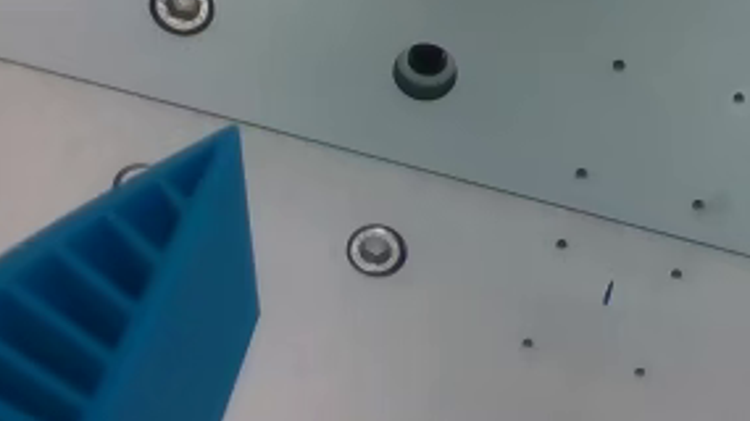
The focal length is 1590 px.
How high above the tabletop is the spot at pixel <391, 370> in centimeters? Its height is 0.0 centimeters.
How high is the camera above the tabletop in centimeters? It's 41.3 centimeters up.
